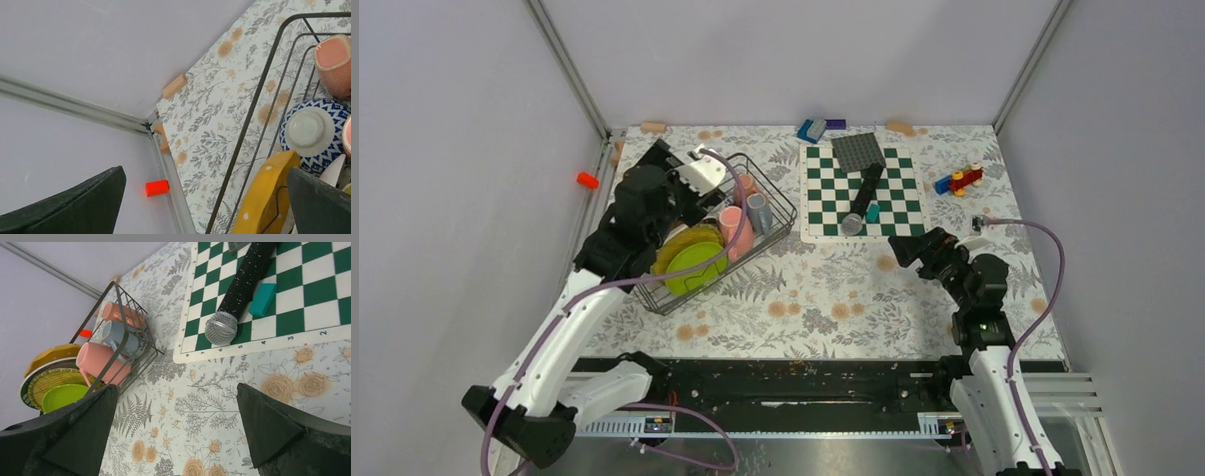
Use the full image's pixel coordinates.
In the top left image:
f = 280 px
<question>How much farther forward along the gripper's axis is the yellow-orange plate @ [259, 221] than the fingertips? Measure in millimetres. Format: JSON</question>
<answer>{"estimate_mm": 29}</answer>
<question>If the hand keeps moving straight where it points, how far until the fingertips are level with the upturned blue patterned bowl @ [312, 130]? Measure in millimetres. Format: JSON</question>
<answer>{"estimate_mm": 162}</answer>
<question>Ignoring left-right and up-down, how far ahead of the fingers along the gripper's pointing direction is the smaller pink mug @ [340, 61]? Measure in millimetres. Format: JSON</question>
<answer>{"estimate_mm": 197}</answer>
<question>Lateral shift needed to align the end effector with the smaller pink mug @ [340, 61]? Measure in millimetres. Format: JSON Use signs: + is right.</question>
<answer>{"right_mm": 157}</answer>
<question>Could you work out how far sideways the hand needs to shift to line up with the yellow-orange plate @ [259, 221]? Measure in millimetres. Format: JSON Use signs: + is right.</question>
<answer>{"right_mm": 51}</answer>
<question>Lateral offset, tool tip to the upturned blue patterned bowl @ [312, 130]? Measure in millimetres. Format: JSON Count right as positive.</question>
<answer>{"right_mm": 139}</answer>
